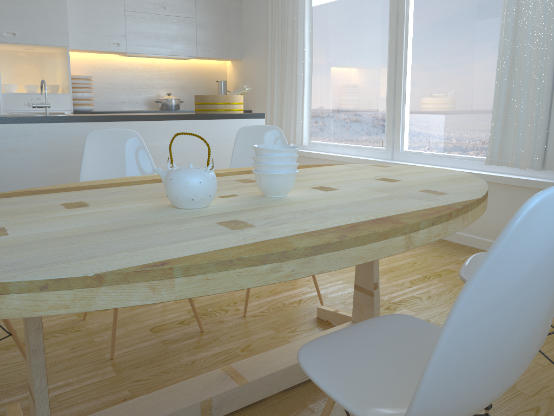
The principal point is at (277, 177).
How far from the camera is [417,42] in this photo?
12.5 feet

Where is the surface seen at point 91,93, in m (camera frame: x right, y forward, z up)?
(-1.92, 4.93, 0.86)

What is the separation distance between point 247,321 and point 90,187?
101cm

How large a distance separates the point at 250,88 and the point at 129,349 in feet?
7.03

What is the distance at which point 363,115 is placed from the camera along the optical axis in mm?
4346

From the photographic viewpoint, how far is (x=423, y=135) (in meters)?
3.83

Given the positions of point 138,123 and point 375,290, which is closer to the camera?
point 375,290

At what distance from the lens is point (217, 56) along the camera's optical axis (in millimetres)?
5569

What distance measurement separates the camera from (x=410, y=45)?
3862 mm

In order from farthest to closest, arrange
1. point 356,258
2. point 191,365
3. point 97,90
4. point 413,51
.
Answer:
point 97,90, point 413,51, point 191,365, point 356,258

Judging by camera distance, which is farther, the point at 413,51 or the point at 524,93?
the point at 413,51

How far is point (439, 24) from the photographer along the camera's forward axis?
11.9ft

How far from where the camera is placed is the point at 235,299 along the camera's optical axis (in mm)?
2523

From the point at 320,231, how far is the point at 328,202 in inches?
13.1

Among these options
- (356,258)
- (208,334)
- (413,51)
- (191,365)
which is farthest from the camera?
(413,51)

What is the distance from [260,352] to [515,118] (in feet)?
7.13

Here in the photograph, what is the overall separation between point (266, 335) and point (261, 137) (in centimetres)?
111

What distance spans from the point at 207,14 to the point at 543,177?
12.8 feet

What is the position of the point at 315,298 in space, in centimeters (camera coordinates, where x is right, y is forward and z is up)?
(20, 254, -64)

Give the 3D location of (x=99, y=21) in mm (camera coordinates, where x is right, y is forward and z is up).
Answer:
(-1765, 4769, 1550)

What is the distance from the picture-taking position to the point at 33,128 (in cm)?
275

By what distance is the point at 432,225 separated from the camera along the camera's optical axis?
1.24 meters

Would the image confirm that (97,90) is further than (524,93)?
Yes
